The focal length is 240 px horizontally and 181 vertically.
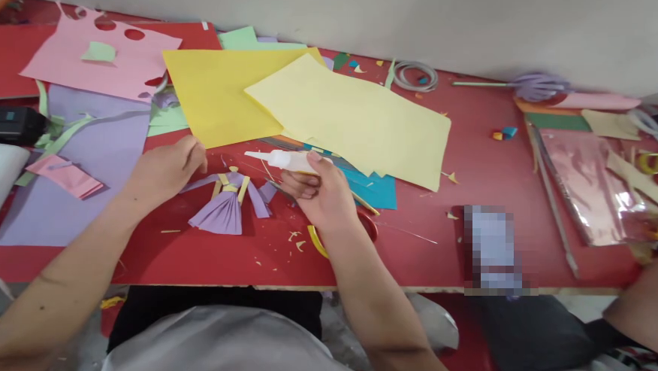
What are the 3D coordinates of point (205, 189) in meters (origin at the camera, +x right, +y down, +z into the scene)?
(-0.169, 0.011, 0.301)

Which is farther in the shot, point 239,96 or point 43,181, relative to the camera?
point 239,96

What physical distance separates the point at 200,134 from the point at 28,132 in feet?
0.706

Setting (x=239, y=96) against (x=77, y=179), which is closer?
(x=77, y=179)

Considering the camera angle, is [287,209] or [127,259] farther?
[287,209]

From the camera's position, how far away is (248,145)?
342 millimetres

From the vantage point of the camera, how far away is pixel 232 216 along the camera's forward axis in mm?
287

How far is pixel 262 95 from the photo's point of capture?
36.3 cm

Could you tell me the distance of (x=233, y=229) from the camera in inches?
11.12

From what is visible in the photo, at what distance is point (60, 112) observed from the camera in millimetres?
214

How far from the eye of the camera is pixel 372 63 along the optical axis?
51.2 centimetres

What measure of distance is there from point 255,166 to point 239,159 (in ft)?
0.090

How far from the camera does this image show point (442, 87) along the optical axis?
584mm

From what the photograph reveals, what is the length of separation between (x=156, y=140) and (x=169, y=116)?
5.5 cm

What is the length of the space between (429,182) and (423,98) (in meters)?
0.230

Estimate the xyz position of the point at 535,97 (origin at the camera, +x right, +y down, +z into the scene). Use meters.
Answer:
(0.412, -0.255, 0.675)

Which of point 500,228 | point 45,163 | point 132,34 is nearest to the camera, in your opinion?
point 45,163

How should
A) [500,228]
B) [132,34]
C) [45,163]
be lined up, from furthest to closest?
[500,228], [132,34], [45,163]

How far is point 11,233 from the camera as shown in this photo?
0.175 m

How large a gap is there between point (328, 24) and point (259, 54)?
5.42 inches

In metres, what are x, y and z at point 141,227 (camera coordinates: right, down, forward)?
(-0.232, 0.077, 0.249)

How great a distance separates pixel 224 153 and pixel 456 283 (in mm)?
446

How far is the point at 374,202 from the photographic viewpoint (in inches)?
17.01
